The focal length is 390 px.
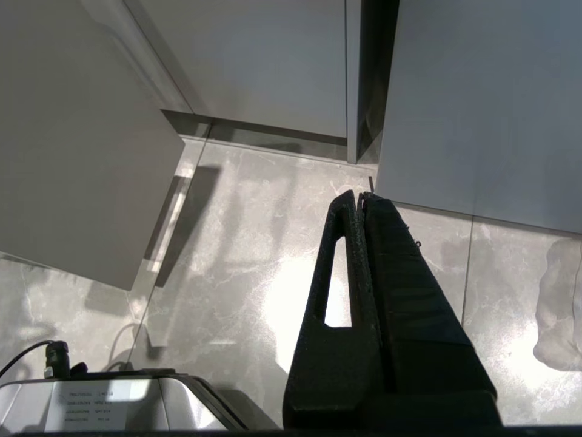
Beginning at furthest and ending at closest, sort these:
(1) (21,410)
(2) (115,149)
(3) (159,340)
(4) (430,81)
1. (3) (159,340)
2. (2) (115,149)
3. (1) (21,410)
4. (4) (430,81)

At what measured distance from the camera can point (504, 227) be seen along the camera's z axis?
28.53 inches

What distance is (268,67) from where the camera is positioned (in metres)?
0.614

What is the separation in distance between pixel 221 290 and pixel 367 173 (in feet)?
1.240

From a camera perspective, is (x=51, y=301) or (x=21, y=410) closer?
(x=21, y=410)

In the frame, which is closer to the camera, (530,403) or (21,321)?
(530,403)

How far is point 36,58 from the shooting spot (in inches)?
17.28

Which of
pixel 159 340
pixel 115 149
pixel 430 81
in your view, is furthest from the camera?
pixel 159 340

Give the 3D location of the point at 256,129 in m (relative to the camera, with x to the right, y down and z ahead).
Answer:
(-0.074, -0.194, 0.864)

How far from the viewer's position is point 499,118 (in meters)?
0.455

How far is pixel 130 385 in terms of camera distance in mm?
491

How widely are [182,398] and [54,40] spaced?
1.440 feet

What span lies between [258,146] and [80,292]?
0.467 meters

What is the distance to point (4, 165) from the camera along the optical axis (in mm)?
424

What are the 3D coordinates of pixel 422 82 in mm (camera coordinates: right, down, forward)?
(153, -158, 439)

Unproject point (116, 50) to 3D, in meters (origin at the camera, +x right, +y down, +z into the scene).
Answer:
(-0.236, -0.229, 0.552)

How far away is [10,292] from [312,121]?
2.304ft

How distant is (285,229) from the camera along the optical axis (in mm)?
795

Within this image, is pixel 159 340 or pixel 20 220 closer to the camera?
pixel 20 220

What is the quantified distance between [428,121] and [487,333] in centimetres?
41.9

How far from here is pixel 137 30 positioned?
0.619 meters

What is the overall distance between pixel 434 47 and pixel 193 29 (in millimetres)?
362

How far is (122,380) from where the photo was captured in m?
0.496
